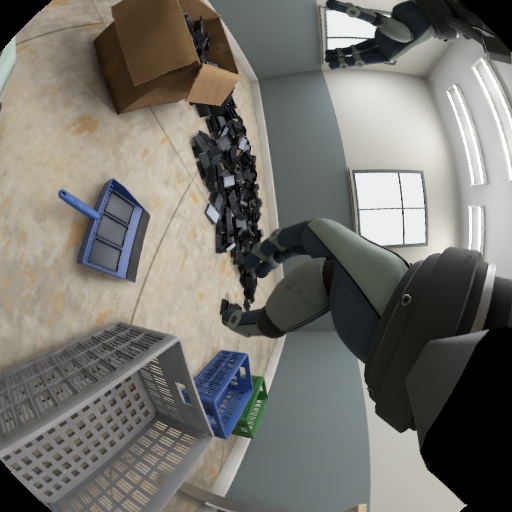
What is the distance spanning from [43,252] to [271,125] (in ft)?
8.36

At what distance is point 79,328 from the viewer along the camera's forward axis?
332mm

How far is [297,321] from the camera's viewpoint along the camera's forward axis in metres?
0.08

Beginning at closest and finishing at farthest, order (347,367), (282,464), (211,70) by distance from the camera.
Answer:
1. (211,70)
2. (282,464)
3. (347,367)

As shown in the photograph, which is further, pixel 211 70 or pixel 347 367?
pixel 347 367

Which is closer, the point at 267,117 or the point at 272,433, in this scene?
the point at 272,433

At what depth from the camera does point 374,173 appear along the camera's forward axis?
1.87 meters

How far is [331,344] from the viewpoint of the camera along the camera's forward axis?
2.14m

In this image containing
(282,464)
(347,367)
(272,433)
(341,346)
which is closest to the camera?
(282,464)

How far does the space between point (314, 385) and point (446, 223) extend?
252.1 cm

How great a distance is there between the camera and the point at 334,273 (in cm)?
7.3

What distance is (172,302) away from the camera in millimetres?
708

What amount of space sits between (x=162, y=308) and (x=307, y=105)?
2617 mm

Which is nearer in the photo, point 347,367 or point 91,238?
point 91,238

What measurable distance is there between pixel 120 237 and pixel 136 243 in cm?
6.7

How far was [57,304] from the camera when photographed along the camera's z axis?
0.28 meters

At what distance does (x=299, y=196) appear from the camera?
2203mm

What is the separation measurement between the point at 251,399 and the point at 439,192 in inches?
116.97

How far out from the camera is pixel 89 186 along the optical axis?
14.88 inches

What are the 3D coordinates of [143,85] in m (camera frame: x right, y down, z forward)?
(-0.327, -0.496, 0.351)

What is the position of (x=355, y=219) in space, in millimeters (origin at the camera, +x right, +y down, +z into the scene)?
(1122, -412, 2003)

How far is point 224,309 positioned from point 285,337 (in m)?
1.66

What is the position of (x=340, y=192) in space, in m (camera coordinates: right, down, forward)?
(0.976, -0.733, 2.052)
